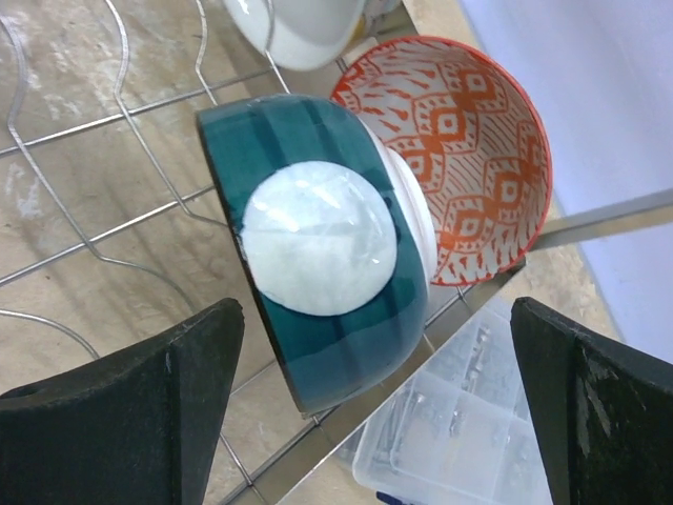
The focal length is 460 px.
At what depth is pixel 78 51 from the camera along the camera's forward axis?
23.6 centimetres

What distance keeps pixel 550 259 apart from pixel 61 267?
0.364 metres

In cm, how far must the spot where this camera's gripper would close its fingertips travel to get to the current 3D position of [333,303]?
3.1

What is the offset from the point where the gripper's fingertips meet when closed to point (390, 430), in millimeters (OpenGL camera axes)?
(17, -80, -99)

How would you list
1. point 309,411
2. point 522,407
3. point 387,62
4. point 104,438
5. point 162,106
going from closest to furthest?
1. point 104,438
2. point 309,411
3. point 387,62
4. point 162,106
5. point 522,407

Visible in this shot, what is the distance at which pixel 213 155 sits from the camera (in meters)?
0.122

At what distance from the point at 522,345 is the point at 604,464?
5.4 centimetres

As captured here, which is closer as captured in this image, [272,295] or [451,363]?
[272,295]

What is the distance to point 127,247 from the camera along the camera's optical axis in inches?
9.20

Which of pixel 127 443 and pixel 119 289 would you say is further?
pixel 119 289

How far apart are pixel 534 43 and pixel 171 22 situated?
0.295 metres

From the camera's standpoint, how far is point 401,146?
0.841 ft

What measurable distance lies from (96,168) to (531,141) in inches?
8.12

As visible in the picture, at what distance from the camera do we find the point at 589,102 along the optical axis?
37.6 centimetres

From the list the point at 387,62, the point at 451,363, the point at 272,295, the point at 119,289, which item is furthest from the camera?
the point at 451,363

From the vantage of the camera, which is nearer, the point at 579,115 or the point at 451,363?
the point at 451,363

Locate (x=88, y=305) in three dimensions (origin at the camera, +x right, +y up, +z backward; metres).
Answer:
(-0.114, -0.025, -0.222)

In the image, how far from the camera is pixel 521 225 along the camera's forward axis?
8.23 inches

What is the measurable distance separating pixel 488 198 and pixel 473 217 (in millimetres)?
13

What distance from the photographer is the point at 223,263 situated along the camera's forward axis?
0.837 feet

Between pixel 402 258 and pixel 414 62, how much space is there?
12.4 cm

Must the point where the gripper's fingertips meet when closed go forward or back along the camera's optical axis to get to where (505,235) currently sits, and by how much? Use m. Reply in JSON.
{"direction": "forward", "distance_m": 0.071}

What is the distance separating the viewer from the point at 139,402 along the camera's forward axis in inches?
3.55

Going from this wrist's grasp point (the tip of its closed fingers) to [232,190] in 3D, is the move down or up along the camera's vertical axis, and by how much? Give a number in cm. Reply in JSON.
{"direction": "up", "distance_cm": 3.3}

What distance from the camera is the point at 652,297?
423 mm

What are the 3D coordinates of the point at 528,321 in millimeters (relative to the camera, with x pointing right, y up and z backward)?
(57, -20, -130)

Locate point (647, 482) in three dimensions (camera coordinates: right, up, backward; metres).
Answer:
(0.052, -0.038, -0.070)
